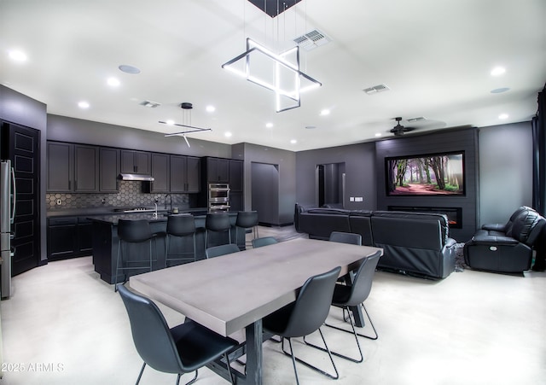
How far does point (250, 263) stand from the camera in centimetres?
221

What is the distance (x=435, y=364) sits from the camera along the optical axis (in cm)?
214

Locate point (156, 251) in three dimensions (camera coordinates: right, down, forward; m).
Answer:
(-1.84, 0.93, 4.38)

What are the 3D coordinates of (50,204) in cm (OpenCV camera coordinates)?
(-445, 24, 554)

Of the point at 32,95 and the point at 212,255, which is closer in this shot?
the point at 212,255

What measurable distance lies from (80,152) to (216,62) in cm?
401

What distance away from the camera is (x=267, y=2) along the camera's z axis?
2322mm

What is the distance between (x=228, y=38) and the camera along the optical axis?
2910mm

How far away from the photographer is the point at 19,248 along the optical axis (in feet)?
14.2

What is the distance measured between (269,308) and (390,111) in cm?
519

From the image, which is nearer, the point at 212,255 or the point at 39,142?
the point at 212,255

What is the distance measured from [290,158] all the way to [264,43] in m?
7.36

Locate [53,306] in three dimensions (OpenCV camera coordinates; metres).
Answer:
(-2.56, 1.33, 3.22)

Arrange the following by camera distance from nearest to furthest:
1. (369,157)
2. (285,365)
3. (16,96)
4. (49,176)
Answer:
1. (285,365)
2. (16,96)
3. (49,176)
4. (369,157)

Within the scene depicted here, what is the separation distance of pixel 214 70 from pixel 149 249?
2811 millimetres

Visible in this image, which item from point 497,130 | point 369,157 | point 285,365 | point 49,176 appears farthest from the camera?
point 369,157

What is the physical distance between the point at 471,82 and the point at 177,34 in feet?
13.4

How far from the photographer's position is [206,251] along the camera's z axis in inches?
97.3

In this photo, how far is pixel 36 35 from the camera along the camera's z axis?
279 centimetres

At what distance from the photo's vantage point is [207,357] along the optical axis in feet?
4.89

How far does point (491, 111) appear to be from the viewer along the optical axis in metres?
5.57

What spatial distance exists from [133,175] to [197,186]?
1.79 m

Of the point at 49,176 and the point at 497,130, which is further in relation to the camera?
the point at 497,130
